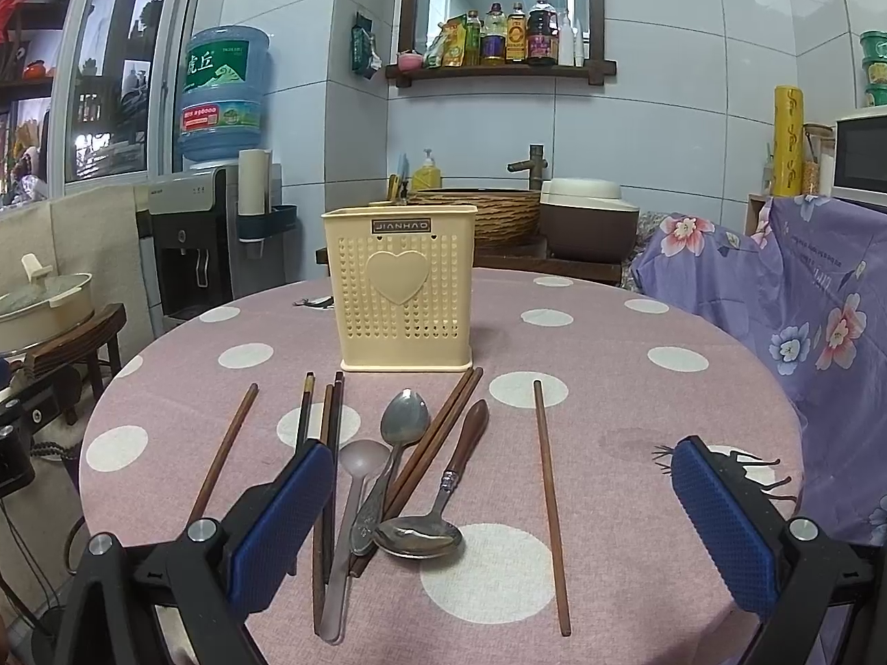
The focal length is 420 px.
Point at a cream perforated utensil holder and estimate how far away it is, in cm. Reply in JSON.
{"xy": [398, 263], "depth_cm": 36.9}
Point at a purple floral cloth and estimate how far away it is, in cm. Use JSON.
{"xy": [840, 294], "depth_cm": 66.2}
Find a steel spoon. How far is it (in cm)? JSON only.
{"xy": [406, 418], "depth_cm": 30.3}
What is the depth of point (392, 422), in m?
0.301
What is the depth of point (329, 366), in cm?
41.0
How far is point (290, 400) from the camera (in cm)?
34.1
